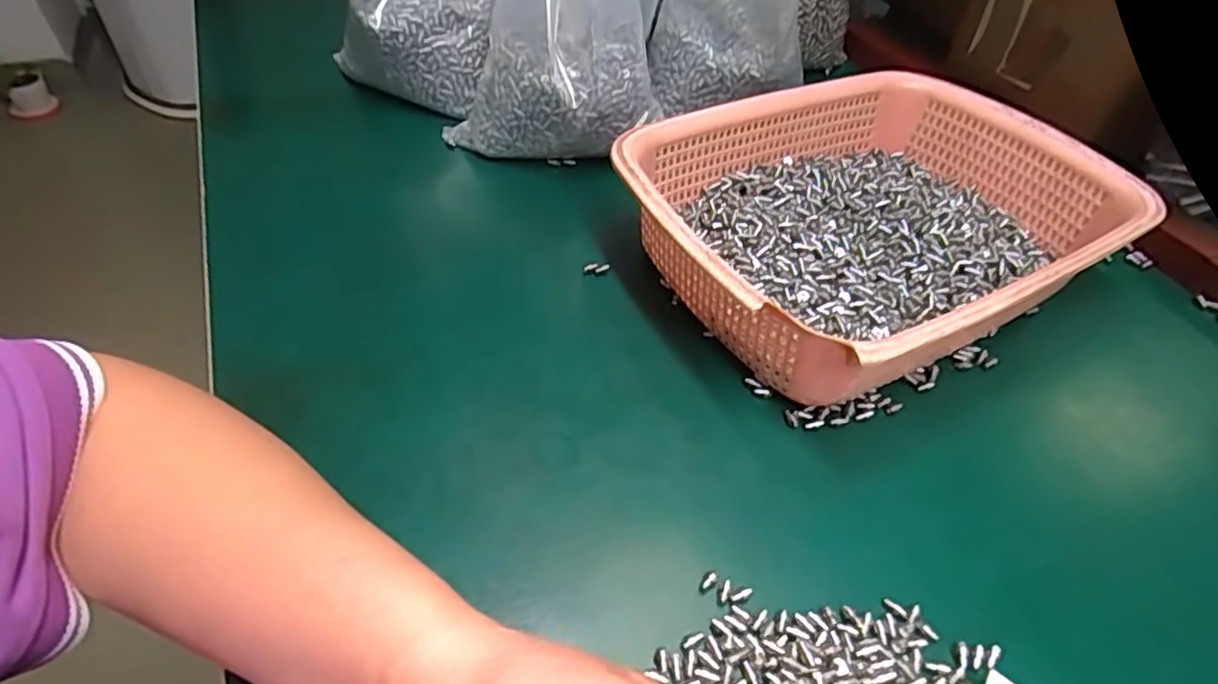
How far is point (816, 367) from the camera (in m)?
0.383
